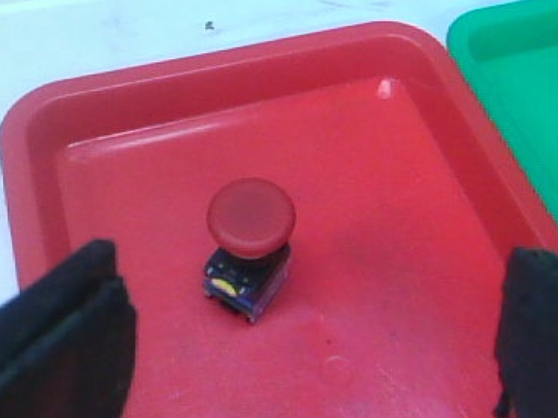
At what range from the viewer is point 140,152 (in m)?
0.431

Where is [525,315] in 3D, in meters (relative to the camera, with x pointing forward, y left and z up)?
(0.105, -0.034, -0.015)

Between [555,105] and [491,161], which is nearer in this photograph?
[491,161]

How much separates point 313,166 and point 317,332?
0.100 metres

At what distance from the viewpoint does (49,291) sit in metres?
0.093

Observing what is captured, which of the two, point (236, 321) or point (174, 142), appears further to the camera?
point (174, 142)

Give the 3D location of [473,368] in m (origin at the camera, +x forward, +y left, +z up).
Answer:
(0.372, -0.096, -0.078)

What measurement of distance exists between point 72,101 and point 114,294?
335 mm

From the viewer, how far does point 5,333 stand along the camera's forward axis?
0.084 metres

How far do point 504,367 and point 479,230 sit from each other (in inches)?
12.17

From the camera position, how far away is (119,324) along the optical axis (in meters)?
0.104

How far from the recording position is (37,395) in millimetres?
84

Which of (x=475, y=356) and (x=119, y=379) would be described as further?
(x=475, y=356)

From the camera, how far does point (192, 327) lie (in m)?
0.377

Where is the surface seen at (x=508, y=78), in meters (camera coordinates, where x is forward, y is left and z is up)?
(0.478, -0.151, 0.086)

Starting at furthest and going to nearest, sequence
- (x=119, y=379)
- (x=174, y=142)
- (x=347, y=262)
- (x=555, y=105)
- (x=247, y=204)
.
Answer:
(x=555, y=105)
(x=174, y=142)
(x=347, y=262)
(x=247, y=204)
(x=119, y=379)

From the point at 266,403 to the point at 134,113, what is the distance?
0.587 ft

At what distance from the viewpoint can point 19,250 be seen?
364 mm

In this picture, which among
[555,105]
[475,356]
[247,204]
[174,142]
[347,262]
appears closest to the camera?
[247,204]

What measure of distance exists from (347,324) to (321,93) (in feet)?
0.500

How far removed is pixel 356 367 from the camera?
14.59 inches

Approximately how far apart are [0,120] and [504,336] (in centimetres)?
38.7

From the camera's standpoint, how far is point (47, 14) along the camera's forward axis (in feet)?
1.598
